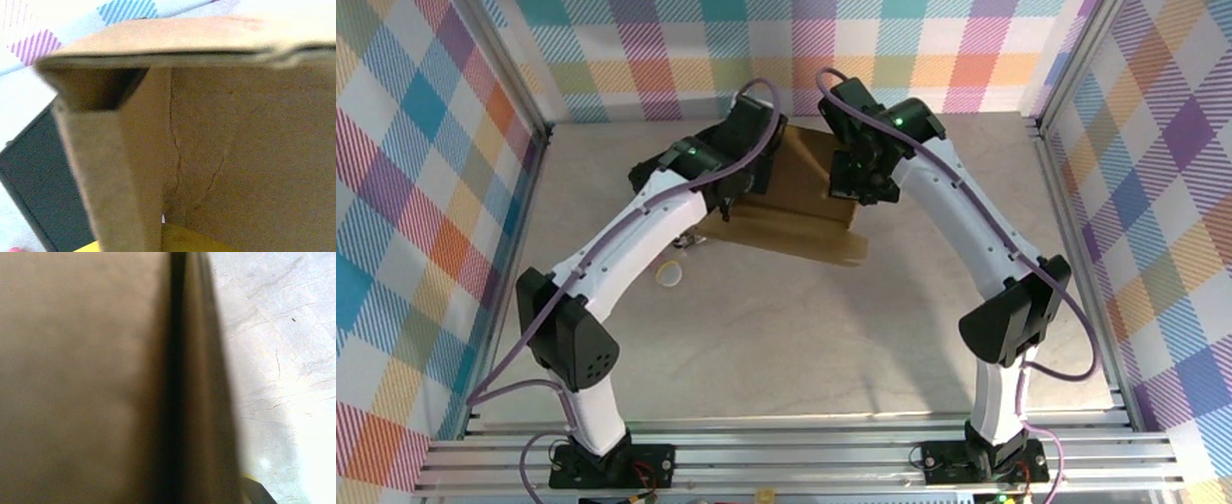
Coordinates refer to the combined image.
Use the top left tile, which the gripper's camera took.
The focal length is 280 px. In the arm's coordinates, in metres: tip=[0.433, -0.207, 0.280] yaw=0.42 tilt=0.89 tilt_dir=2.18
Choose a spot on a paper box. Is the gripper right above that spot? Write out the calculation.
Paper box: at (268, 142)
Where the gripper would land: (153, 239)
Error right in the image ≈ 0.045 m
Error up in the image ≈ 0.038 m
Image right, in the arm's axes = (cos(yaw), sin(yaw)) = (cos(0.42), sin(0.42)) = (0.913, 0.408)
Image up, in the arm's axes = (-sin(yaw), cos(yaw)) = (-0.408, 0.913)
Move = error right * image right + error up * image up = 0.045 * (0.913, 0.408) + 0.038 * (-0.408, 0.913) = (0.026, 0.053) m
Goal = tip + move = (0.433, -0.207) + (0.026, 0.053) = (0.459, -0.154) m
Distance to move = sqrt(0.026^2 + 0.053^2) = 0.059 m
Lined up (within 0.02 m)? 0.059 >= 0.02, so no
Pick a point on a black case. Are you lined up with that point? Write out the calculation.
Black case: at (43, 177)
Where the gripper would land: (153, 239)
Error right in the image ≈ -0.182 m
Error up in the image ≈ 0.083 m
Image right, in the arm's axes = (cos(yaw), sin(yaw)) = (cos(0.42), sin(0.42)) = (0.913, 0.408)
Image up, in the arm's axes = (-sin(yaw), cos(yaw)) = (-0.408, 0.913)
Move = error right * image right + error up * image up = -0.182 * (0.913, 0.408) + 0.083 * (-0.408, 0.913) = (-0.200, 0.002) m
Goal = tip + move = (0.433, -0.207) + (-0.200, 0.002) = (0.233, -0.205) m
Distance to move = sqrt((-0.200)^2 + 0.002^2) = 0.200 m
Lined up (within 0.02 m)? 0.200 >= 0.02, so no
